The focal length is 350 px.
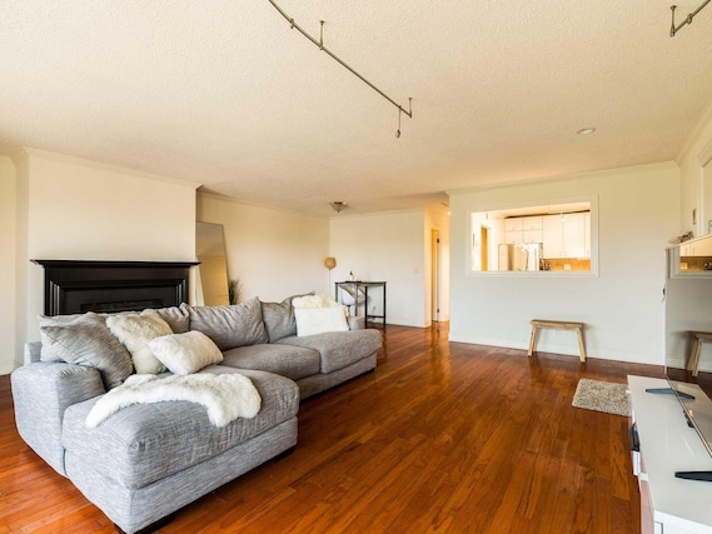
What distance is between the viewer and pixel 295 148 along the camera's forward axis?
12.2ft

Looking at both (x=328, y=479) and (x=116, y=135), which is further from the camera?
(x=116, y=135)

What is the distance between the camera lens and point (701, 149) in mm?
2945

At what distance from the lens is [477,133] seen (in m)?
3.20

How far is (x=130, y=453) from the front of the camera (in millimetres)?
1517

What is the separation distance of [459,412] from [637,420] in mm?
1449

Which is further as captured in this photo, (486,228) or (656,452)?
(486,228)

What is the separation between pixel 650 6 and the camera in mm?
1633

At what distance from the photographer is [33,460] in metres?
2.27

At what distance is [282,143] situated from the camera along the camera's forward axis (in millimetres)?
3566

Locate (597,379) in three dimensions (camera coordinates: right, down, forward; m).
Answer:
(2.54, 1.19, 3.58)

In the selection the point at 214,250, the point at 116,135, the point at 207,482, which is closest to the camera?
the point at 207,482

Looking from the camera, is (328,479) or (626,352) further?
(626,352)

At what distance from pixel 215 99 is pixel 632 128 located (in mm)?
3544

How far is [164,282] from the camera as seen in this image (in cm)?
475

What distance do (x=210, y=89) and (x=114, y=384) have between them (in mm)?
2050

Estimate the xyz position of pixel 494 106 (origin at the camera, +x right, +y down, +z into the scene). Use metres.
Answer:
(1.08, -1.24, 2.68)

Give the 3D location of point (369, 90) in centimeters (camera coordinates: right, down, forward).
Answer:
(10, -126, 250)

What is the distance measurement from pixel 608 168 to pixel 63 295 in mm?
6524

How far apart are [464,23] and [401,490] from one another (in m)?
2.46

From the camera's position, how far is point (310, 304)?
13.2ft

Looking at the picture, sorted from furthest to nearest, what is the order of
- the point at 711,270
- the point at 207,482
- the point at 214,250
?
the point at 214,250 > the point at 207,482 > the point at 711,270

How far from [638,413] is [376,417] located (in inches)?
68.3
